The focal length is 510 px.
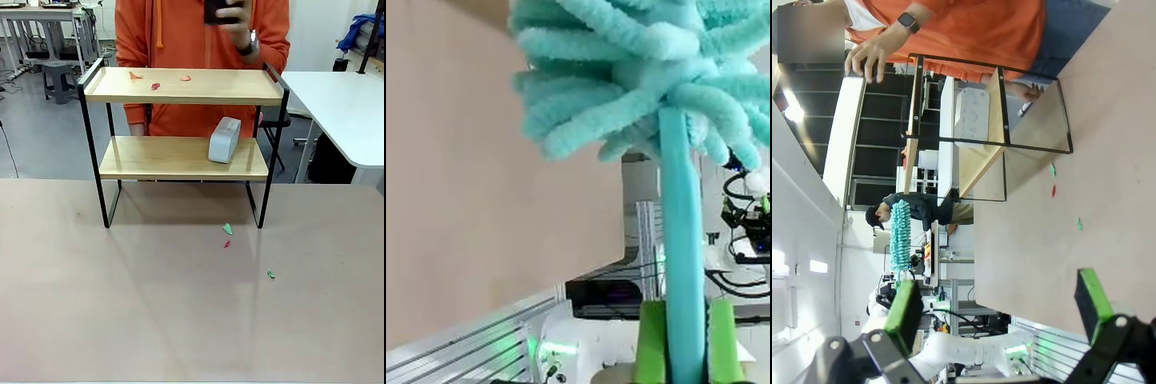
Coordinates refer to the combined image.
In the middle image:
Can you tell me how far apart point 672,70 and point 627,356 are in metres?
0.972

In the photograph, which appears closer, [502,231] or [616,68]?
[616,68]

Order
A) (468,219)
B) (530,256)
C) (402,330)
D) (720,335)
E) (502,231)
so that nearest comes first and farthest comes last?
(720,335) → (402,330) → (468,219) → (502,231) → (530,256)

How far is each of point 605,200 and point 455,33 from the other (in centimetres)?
58.7

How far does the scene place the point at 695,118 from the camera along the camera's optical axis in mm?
131

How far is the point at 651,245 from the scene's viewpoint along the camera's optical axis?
2194mm

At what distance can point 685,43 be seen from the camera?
4.84 inches

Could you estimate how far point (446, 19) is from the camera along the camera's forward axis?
0.601 m

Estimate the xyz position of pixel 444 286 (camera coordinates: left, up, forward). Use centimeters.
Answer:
(16.0, -10.7, 58.7)

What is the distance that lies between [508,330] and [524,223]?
1.048 feet

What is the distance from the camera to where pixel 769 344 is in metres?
3.662

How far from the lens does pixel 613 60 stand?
135 millimetres

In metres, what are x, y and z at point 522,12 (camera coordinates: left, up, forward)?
(0.017, 0.051, 0.143)

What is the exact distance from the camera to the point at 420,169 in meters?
0.560

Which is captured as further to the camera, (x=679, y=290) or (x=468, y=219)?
(x=468, y=219)

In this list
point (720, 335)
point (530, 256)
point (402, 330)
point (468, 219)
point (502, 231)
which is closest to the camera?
point (720, 335)

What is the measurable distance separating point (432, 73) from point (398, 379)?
419 mm

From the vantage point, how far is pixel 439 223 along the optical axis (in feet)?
1.922

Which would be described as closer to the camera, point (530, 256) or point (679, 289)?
point (679, 289)

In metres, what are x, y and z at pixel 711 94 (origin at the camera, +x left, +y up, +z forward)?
(-0.033, 0.025, 0.125)

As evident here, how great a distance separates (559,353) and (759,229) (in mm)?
536

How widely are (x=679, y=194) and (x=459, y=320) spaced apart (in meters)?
0.535

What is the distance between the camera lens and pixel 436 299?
22.46 inches
